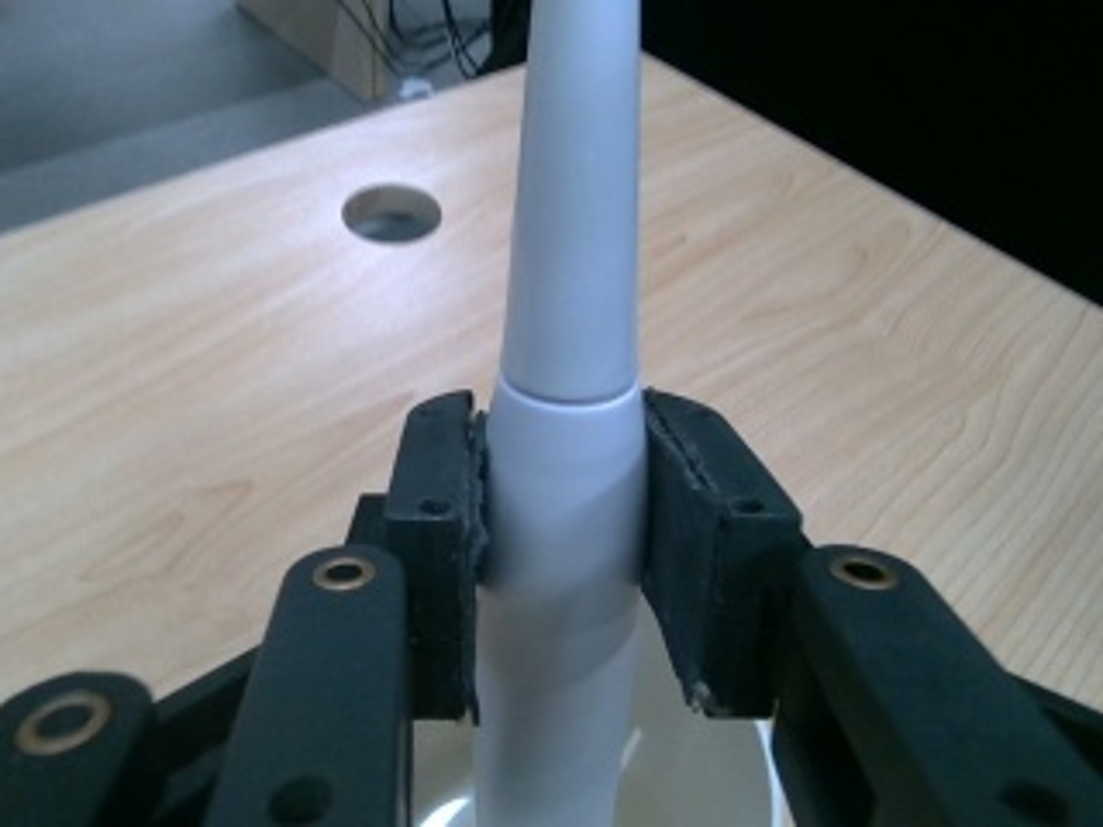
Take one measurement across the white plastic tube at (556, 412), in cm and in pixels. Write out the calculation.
Actual size ≈ 1.9 cm
Edge pixels: (490, 409), (641, 417)
Apparent size = √((641 − 490)² + (417 − 409)²) = 151 px
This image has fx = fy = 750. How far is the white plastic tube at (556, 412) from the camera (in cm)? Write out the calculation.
Distance = focal length × actual size / apparent size = 750 × 1.9 / 151 = 9.4 cm
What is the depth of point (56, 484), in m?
0.259
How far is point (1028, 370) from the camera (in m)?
0.336
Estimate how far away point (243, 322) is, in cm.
31.6
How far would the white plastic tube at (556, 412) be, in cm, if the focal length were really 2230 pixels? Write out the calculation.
Distance = focal length × actual size / apparent size = 2230 × 1.9 / 151 = 28.1 cm
